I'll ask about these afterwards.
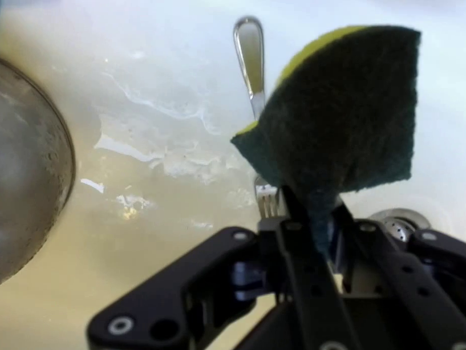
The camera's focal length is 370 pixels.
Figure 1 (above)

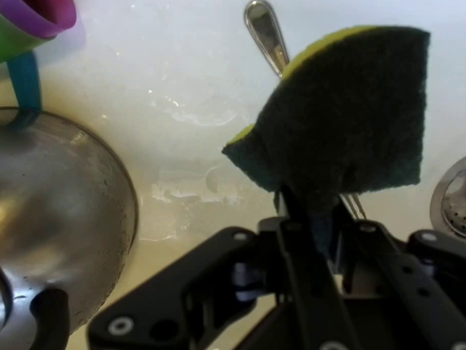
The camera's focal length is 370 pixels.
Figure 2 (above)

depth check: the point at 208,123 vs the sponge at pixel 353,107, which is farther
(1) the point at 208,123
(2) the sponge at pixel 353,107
(1) the point at 208,123
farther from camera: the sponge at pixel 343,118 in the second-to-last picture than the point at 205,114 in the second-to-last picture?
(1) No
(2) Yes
(1) No
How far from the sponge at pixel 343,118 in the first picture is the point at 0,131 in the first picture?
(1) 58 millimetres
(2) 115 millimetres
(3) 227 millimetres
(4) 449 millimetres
(3) 227 millimetres
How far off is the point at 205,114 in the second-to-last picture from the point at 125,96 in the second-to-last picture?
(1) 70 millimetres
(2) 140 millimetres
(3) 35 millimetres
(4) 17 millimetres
(1) 70 millimetres
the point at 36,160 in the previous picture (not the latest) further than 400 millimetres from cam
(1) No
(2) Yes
(1) No
